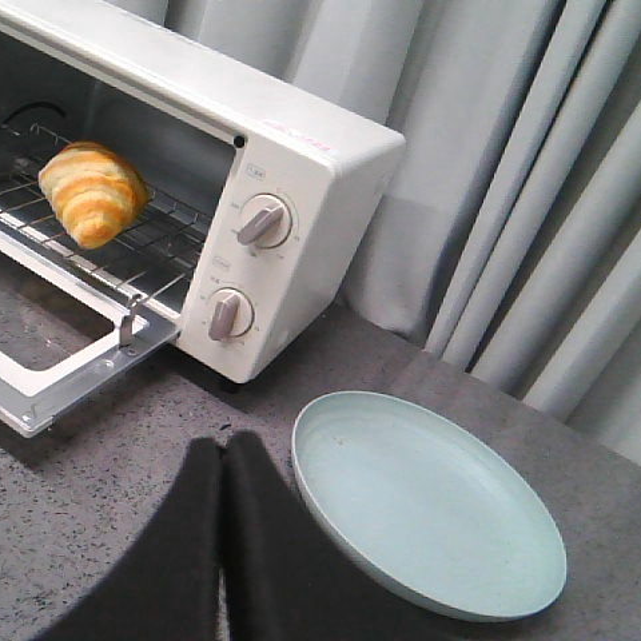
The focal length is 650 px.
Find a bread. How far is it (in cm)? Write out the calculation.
Pixel: (96, 194)
Edge pixels: (58, 217), (125, 163)
Apparent size = sqrt((125 - 58)**2 + (217 - 163)**2) = 86 px
Physical size ~ 6.9 cm
Depth = focal length * physical size / apparent size = 650 * 6.9 / 86 = 52.2 cm
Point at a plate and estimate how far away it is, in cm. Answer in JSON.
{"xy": [429, 510], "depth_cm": 46.8}
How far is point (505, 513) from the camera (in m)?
0.48
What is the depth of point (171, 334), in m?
0.49
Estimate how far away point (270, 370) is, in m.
0.57
